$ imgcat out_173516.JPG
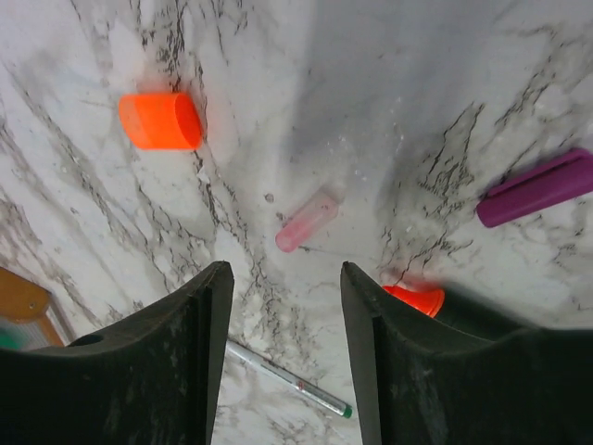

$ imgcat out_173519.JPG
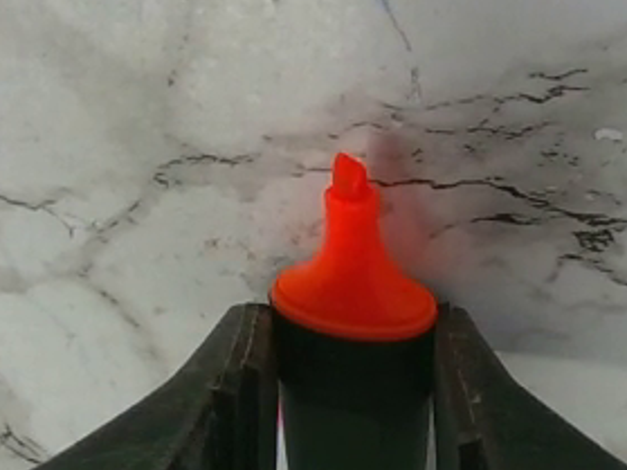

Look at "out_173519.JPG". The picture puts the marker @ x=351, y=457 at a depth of 15.0 cm.
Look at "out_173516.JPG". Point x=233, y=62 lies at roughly 14.1 cm from the camera.
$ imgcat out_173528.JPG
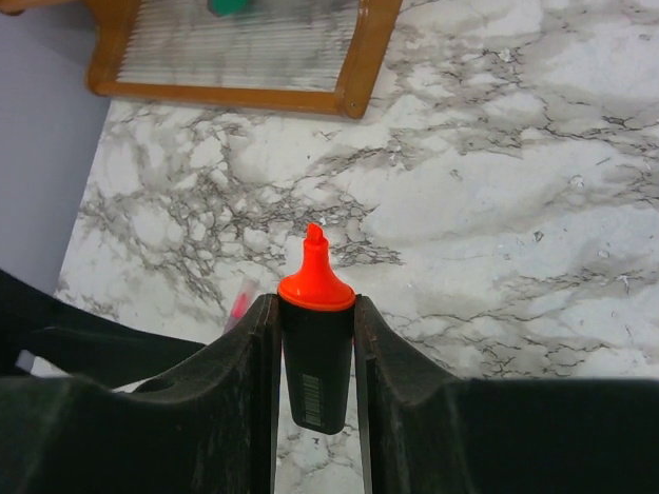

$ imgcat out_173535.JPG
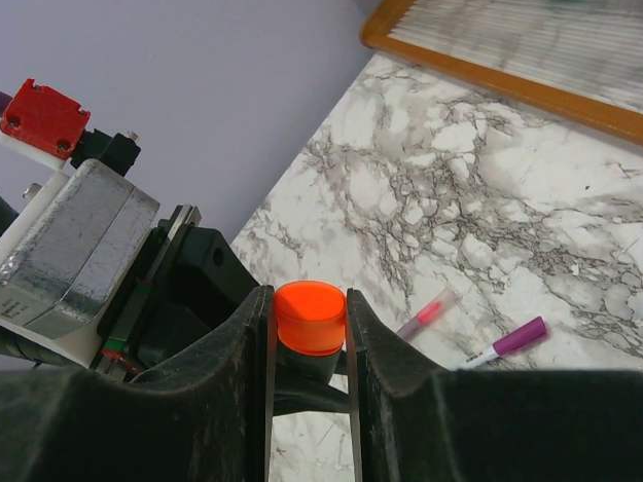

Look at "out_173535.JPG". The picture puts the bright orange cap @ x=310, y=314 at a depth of 13.6 cm.
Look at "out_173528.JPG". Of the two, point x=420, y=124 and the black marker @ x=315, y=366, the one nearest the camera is the black marker @ x=315, y=366.
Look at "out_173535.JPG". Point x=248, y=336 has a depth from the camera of 9.8 cm.
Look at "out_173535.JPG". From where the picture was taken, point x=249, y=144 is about 67.2 cm away.
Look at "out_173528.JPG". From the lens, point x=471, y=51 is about 34.3 cm away.
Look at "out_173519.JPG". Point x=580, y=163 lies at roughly 12.6 cm from the camera.
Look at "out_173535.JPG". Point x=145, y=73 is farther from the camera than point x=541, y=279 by 24.9 cm.
